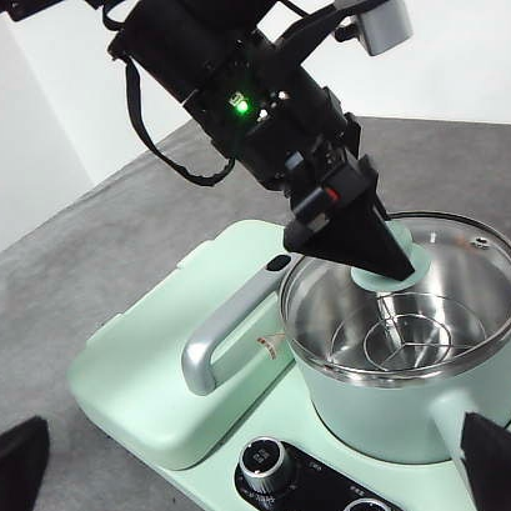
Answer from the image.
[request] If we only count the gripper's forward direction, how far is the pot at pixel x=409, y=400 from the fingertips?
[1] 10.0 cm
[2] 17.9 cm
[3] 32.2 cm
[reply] 2
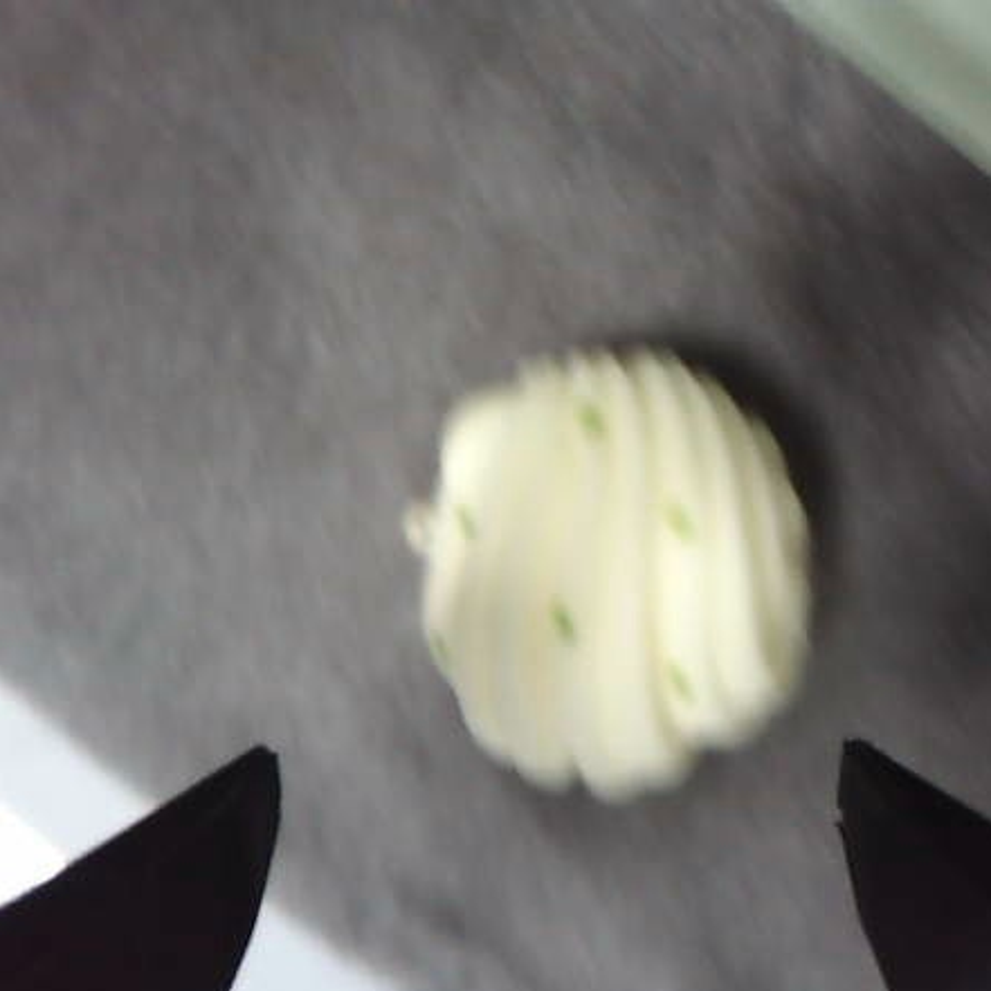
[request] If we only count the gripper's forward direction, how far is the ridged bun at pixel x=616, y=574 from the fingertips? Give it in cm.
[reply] 1.4 cm
